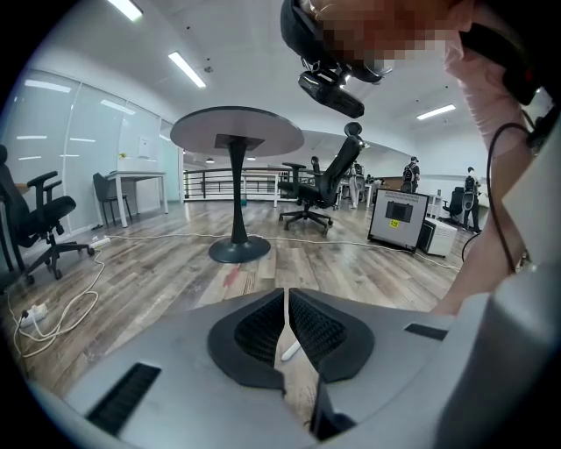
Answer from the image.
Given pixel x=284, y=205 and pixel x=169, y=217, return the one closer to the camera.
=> Pixel x=169, y=217
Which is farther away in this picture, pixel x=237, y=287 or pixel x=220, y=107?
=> Pixel x=237, y=287
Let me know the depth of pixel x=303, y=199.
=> 1.42 meters
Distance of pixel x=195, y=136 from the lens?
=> 0.52 meters
